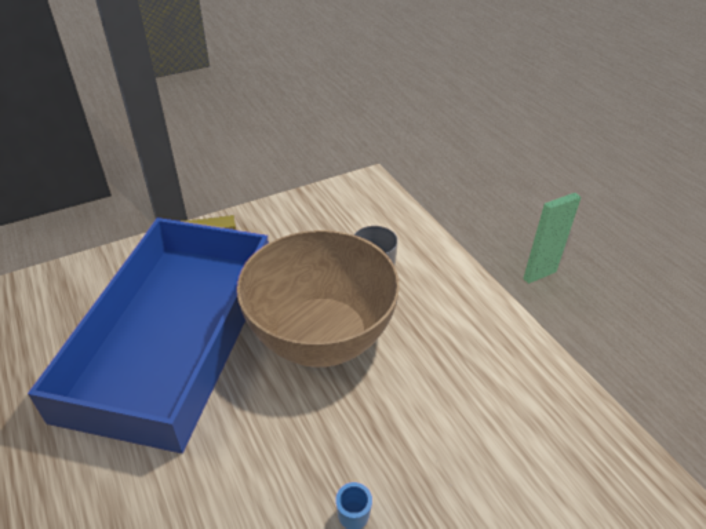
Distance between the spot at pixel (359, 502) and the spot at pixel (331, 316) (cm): 28.6 cm
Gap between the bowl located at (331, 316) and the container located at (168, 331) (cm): 1.0 cm
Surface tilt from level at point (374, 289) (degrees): 63 deg
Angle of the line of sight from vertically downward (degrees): 47 deg
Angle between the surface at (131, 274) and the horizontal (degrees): 90 deg
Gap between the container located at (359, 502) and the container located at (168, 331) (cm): 19.9 cm
